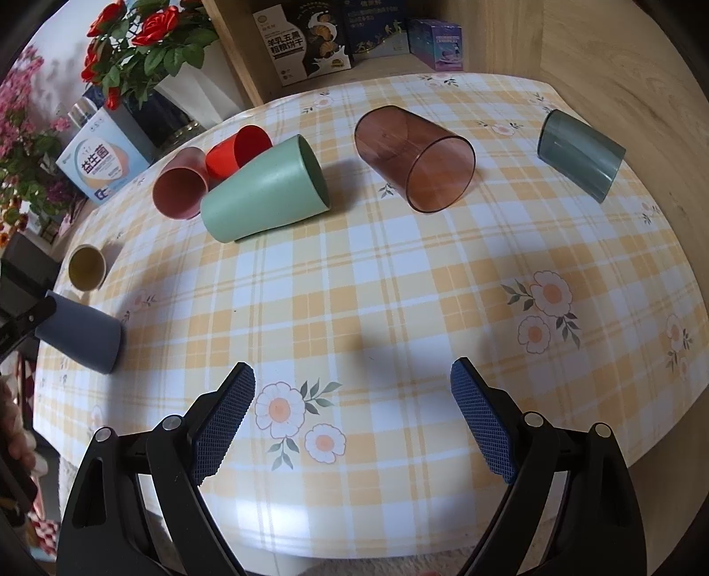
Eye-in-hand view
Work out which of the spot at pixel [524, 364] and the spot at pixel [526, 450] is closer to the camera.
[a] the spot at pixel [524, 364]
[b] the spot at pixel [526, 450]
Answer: [b] the spot at pixel [526, 450]
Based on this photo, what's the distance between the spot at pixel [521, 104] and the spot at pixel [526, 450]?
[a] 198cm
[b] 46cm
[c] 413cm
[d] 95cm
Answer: [b] 46cm
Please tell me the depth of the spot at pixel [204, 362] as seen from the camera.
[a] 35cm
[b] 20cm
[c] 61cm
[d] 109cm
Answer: [b] 20cm
